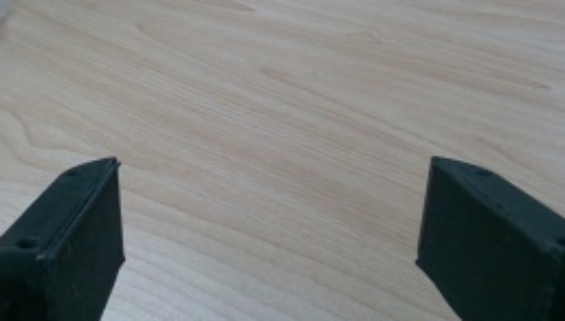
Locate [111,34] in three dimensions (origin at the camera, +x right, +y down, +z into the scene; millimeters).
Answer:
(-108, -79, 289)

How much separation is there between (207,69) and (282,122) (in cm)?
5.9

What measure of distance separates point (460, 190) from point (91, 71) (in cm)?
23.0

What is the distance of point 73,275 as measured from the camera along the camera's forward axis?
0.07 m

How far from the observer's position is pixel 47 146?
22.4 cm

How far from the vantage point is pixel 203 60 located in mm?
274

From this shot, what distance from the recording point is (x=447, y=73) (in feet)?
0.89

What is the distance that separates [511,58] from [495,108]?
48mm

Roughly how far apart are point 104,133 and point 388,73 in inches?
6.10

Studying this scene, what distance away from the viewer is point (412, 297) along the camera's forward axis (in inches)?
7.13

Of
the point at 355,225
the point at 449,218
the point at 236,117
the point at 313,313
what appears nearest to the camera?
the point at 449,218

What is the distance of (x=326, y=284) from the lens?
183 millimetres

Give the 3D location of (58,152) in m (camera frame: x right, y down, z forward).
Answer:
(-0.109, -0.004, 0.221)

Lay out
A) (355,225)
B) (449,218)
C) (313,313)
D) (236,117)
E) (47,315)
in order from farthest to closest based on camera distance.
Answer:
(236,117), (355,225), (313,313), (449,218), (47,315)

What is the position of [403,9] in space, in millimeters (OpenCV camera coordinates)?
(76, -96, 314)

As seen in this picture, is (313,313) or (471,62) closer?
(313,313)

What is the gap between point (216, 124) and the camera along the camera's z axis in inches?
9.37

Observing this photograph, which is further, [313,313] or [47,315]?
[313,313]

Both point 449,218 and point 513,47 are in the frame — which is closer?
point 449,218

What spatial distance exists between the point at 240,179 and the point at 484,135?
11.9cm

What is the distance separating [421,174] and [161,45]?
0.545ft

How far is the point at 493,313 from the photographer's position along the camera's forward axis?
0.08 m

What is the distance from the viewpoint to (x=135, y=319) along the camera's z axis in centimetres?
16.9
